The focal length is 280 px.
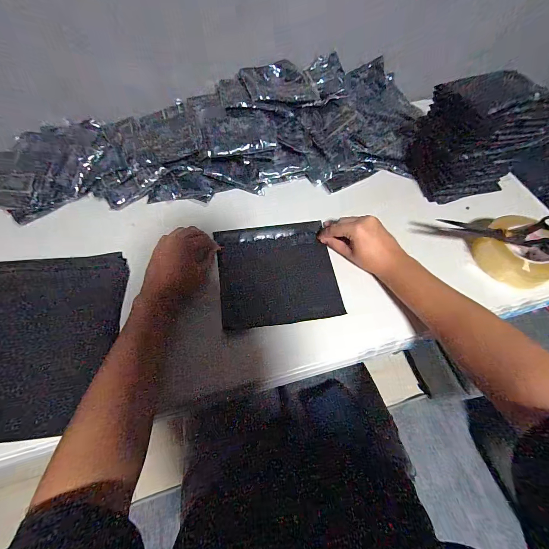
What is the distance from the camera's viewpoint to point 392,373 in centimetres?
109.5

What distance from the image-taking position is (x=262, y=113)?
527mm

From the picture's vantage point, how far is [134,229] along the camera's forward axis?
1.858 ft

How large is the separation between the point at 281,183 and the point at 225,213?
13.6 centimetres

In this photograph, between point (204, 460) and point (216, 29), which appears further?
point (216, 29)

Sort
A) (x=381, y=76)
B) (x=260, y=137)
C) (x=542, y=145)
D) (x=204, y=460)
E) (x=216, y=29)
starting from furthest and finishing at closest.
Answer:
(x=542, y=145), (x=381, y=76), (x=216, y=29), (x=260, y=137), (x=204, y=460)

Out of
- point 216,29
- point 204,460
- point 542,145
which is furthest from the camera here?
point 542,145

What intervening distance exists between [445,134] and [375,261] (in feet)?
0.992

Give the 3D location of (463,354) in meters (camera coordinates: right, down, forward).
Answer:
(0.242, 0.102, 0.361)

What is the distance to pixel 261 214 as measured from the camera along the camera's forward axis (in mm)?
604

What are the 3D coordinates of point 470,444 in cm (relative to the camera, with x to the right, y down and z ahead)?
(64.7, 56.1, 92.8)

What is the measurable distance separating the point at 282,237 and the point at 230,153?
181 mm

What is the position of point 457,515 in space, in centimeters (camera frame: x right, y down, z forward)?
(56.0, 73.8, 86.1)

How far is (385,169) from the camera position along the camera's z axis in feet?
2.037

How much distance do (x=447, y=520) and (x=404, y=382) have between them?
1.332ft

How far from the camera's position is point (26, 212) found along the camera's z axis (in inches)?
20.92

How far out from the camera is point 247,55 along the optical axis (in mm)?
606

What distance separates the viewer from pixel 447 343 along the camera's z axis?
37.8 cm

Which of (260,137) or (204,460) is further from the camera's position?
(260,137)

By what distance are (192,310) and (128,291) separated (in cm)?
12.8

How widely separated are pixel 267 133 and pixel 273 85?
124 millimetres

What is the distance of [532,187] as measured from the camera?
3.167 feet

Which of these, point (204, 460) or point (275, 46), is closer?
point (204, 460)
